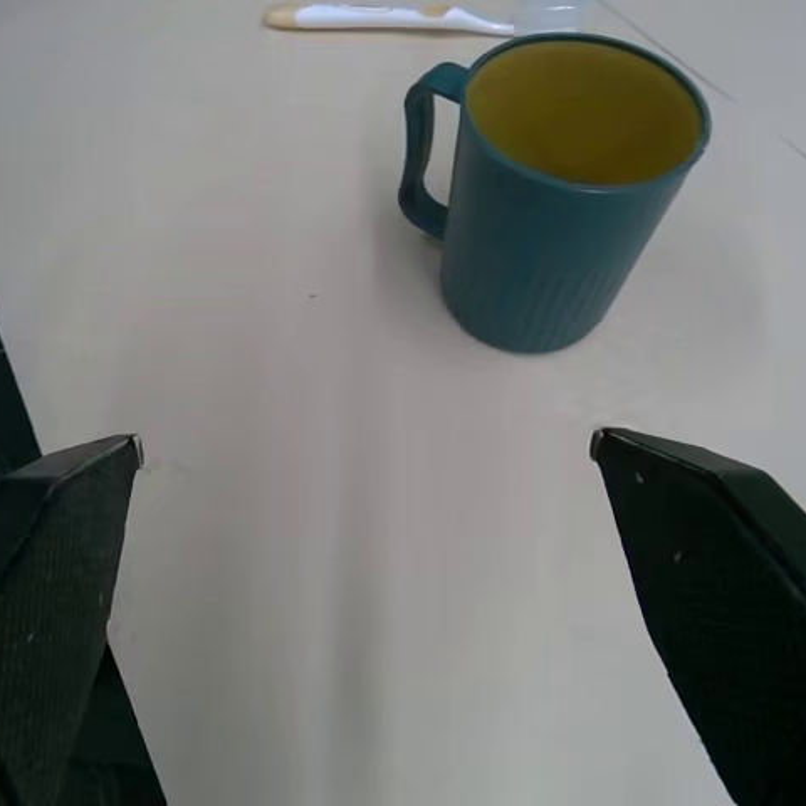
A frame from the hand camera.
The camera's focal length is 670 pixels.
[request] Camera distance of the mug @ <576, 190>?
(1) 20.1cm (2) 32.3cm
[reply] 1
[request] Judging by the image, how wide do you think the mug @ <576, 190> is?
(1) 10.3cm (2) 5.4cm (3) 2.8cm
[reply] 1
